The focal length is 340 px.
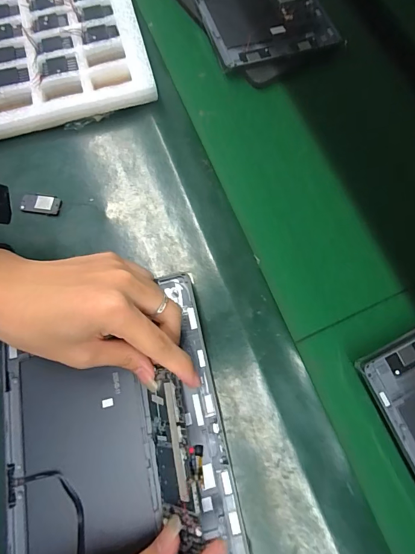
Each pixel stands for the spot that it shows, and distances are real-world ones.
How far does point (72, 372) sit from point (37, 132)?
0.27 meters

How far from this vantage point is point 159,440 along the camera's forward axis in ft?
0.95

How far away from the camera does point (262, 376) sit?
0.33 m

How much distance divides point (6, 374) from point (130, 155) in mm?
240

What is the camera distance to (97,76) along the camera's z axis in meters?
0.35

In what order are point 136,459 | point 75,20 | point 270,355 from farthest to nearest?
point 75,20
point 270,355
point 136,459

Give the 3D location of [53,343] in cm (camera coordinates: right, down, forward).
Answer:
(-10.5, 4.0, 24.2)

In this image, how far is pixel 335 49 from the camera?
0.41 metres

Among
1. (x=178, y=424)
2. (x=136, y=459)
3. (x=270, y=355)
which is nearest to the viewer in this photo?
(x=178, y=424)

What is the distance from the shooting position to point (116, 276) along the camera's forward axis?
0.25 m

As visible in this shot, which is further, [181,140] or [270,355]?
[181,140]

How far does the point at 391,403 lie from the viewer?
1.043 ft

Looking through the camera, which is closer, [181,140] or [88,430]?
[88,430]

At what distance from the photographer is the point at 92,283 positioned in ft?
0.80

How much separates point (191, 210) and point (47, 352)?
18.6 cm

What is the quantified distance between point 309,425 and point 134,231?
0.24 meters

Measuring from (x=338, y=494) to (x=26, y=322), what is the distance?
28.5cm

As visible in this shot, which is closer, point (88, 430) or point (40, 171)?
point (88, 430)

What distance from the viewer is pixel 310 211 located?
378 mm

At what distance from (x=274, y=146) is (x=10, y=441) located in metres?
0.38

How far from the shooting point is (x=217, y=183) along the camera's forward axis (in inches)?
14.03

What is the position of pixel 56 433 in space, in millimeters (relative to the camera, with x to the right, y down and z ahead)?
(-122, 120, 301)

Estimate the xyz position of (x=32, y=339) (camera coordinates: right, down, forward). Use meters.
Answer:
(-0.118, 0.037, 0.240)
